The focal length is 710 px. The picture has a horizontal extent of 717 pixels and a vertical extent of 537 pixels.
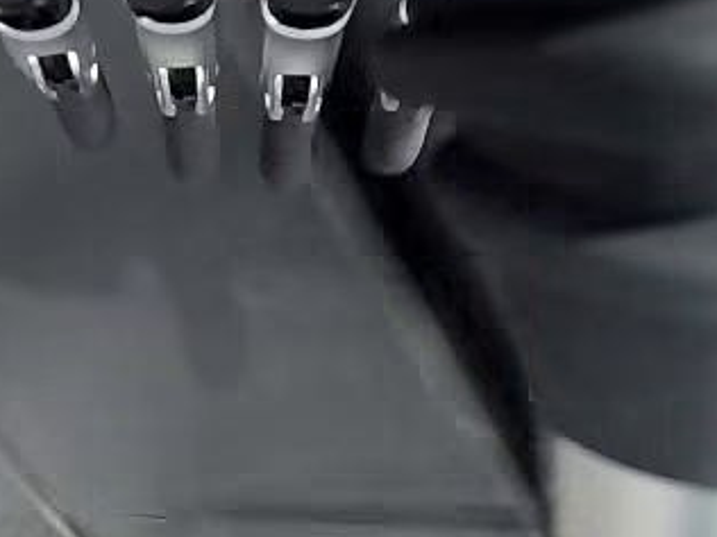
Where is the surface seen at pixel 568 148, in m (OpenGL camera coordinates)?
(0.018, 0.010, -0.065)

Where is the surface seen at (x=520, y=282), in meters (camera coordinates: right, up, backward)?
(0.016, -0.001, -0.074)

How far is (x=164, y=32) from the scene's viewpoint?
5.24 inches

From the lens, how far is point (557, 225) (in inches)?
2.60

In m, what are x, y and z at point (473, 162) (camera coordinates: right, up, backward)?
(0.011, 0.010, -0.073)

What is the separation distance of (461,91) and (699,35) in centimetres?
2.0

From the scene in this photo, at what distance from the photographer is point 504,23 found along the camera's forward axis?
0.064 metres

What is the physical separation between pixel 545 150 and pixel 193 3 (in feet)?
0.248

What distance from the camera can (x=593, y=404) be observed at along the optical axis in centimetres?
7.9

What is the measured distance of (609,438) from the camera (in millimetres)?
80

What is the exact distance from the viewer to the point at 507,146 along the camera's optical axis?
0.226 ft

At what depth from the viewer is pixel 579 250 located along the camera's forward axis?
6.6 cm

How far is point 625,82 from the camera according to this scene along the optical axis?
0.061 m

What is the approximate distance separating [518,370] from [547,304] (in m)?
0.159

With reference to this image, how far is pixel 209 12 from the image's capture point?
13.0 centimetres
